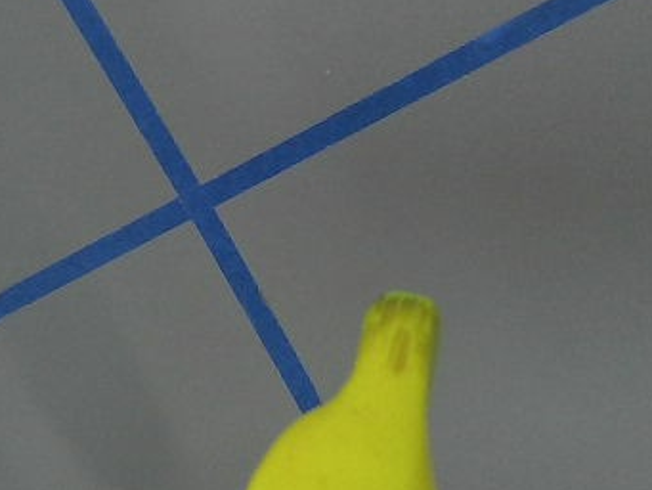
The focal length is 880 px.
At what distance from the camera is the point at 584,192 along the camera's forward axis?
13.01 inches

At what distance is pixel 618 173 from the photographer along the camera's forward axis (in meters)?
0.328

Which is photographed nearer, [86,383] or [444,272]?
[444,272]

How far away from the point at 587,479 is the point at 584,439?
1.7 centimetres

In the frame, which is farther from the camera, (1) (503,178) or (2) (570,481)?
(2) (570,481)

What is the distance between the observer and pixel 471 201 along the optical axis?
33.4 centimetres

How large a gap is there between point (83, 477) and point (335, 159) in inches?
6.96

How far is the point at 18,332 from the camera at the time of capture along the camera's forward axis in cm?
36.1

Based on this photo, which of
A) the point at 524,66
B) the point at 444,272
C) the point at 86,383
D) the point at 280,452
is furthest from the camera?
the point at 86,383

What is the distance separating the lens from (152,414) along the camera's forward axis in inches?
14.47

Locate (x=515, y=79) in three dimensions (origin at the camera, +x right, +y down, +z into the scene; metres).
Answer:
(0.067, -0.059, 0.320)

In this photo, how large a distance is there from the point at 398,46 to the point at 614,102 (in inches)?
3.07

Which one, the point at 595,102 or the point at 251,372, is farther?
the point at 251,372

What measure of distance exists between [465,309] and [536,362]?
3.4 centimetres

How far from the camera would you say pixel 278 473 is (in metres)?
0.149

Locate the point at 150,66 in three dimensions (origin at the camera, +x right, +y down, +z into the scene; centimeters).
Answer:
(-6.7, -6.8, 32.7)

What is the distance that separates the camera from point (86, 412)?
0.369 m

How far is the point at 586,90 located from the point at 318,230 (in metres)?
0.109

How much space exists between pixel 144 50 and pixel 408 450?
0.220m

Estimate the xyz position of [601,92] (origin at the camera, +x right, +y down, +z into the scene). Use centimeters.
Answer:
(9.7, -5.4, 32.0)

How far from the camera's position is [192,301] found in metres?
0.352

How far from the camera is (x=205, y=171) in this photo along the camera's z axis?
0.337m

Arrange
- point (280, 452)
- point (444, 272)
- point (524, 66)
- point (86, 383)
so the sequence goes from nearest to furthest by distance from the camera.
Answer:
point (280, 452), point (524, 66), point (444, 272), point (86, 383)
